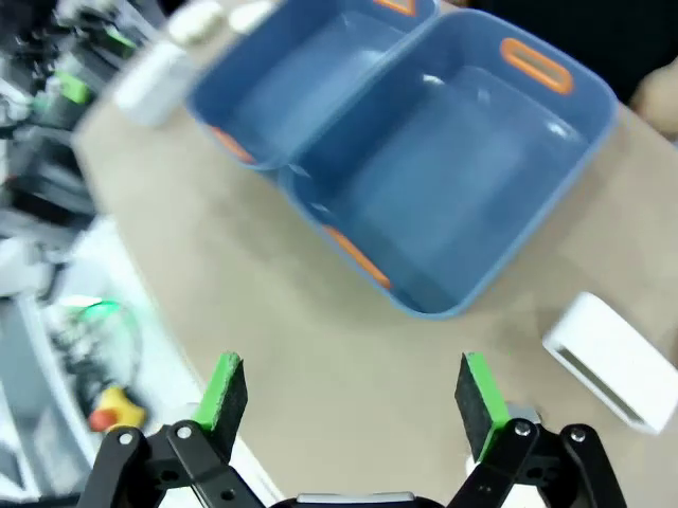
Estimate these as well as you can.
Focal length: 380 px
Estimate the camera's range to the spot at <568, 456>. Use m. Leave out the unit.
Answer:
0.080
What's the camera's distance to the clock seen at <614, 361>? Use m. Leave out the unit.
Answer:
0.230
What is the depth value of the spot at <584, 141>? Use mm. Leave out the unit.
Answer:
337
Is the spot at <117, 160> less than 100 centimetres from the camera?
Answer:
yes
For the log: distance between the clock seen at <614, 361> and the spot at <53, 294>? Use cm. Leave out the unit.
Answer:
90.2
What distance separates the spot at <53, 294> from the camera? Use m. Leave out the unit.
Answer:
0.642
